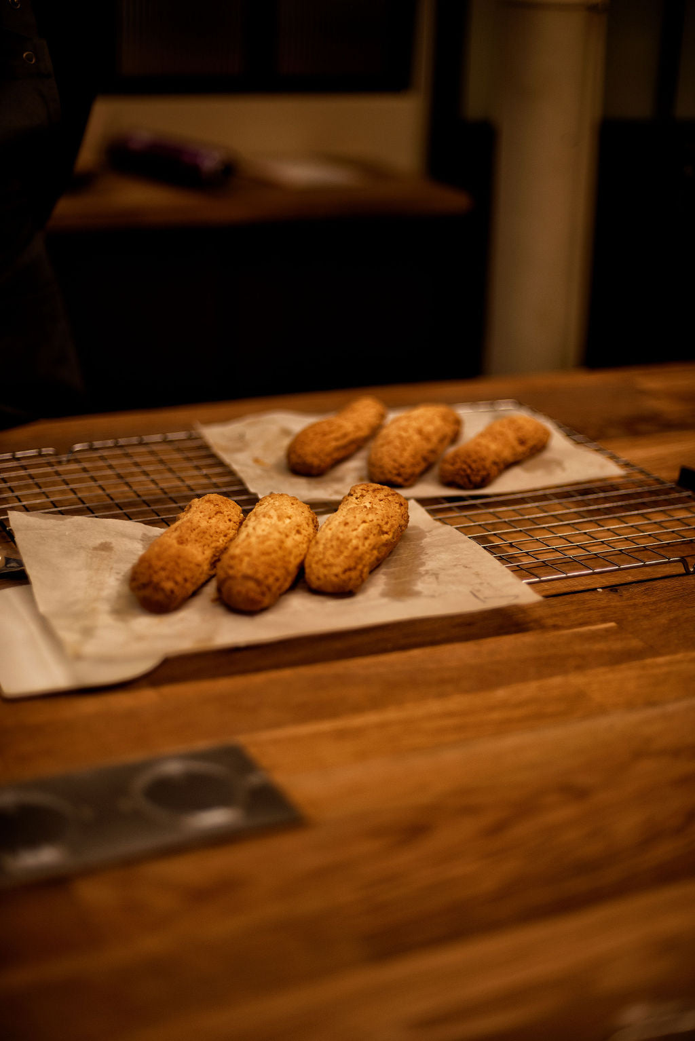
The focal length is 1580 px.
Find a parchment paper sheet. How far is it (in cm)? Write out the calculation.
Position in the image: (279, 430)
Edge pixels: (207, 442), (619, 467)
Apparent size = sqrt((619 - 207)**2 + (467 - 442)**2) = 413 px
Real size ~ 37.6 cm
Distance from the camera = focal length * real size / apparent size = 1580 * 37.6 / 413 = 143.8 cm
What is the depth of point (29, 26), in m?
1.506
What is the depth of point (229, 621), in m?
1.194
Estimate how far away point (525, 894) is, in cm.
102.8
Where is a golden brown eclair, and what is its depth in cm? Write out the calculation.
Position in the image: (185, 553)
Edge pixels: (140, 604), (231, 499)
Apparent size = sqrt((231 - 140)**2 + (604 - 499)**2) = 139 px
Real size ~ 10.7 cm
Distance from the camera = focal length * real size / apparent size = 1580 * 10.7 / 139 = 121.6 cm
